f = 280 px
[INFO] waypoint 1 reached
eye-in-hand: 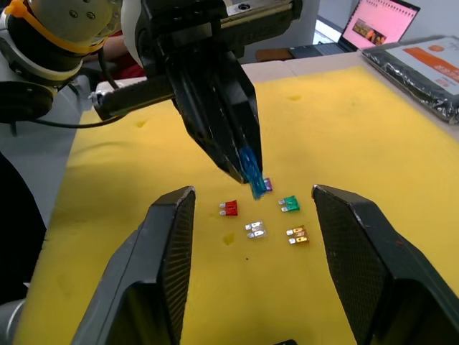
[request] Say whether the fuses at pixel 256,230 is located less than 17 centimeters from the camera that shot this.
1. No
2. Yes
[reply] 1. No
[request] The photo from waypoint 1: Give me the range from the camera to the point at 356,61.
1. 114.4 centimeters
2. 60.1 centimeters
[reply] 2. 60.1 centimeters
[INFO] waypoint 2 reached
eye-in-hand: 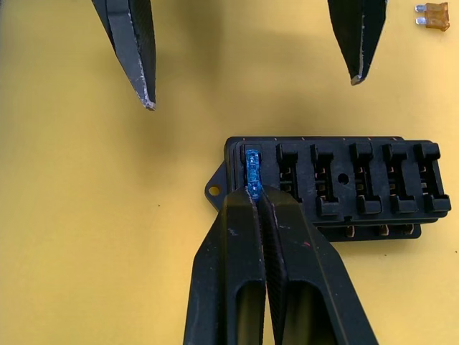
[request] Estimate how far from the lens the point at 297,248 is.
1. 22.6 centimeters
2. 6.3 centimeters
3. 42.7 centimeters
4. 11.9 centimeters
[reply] 2. 6.3 centimeters
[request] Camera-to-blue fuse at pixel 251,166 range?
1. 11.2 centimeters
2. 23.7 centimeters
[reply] 1. 11.2 centimeters
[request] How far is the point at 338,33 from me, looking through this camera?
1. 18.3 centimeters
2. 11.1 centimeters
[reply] 2. 11.1 centimeters
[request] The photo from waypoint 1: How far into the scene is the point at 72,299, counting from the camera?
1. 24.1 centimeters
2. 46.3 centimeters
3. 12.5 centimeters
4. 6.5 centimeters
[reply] 1. 24.1 centimeters
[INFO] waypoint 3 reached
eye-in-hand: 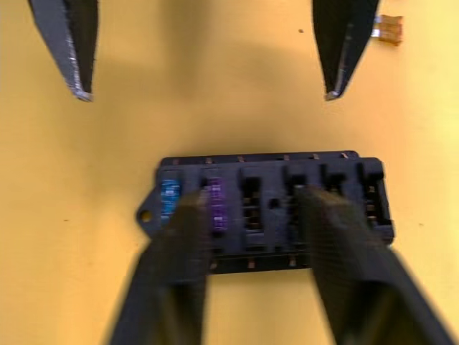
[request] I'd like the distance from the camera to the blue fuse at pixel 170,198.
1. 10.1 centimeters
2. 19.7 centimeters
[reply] 1. 10.1 centimeters
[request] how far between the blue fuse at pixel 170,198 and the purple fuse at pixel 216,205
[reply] 1.7 centimeters.
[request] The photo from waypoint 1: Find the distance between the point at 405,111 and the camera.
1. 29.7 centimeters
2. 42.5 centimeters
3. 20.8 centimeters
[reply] 2. 42.5 centimeters
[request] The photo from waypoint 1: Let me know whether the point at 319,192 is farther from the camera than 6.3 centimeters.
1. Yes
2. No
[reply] 1. Yes
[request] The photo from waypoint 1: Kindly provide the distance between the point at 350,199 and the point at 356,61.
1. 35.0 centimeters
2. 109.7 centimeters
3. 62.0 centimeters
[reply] 3. 62.0 centimeters
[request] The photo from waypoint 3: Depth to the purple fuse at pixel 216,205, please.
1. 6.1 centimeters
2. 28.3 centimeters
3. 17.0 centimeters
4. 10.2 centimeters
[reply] 4. 10.2 centimeters
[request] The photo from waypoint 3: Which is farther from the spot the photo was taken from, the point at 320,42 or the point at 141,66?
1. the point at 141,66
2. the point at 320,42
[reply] 1. the point at 141,66
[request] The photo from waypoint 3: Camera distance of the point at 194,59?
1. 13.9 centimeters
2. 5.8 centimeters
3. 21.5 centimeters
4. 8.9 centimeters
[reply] 1. 13.9 centimeters
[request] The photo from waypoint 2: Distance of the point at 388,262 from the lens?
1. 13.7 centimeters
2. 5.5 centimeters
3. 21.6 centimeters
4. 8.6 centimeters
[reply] 1. 13.7 centimeters
